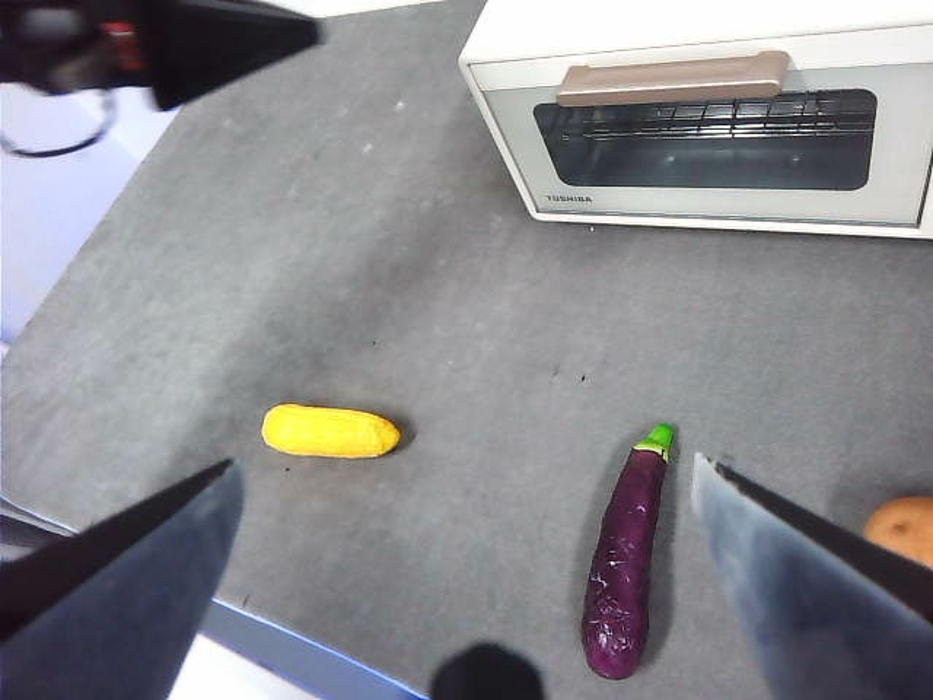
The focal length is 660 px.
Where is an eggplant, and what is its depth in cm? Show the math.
Position in the image: (627, 560)
Edge pixels: (597, 546), (652, 553)
Span in pixels = sqrt((652 - 597)**2 + (553 - 546)**2) = 55 px
True span ~ 3.5 cm
Distance = focal length * true span / span in pixels = 660 * 3.5 / 55 = 42.0 cm
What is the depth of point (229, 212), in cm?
82.5
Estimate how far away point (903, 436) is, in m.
0.424
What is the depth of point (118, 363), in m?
0.757
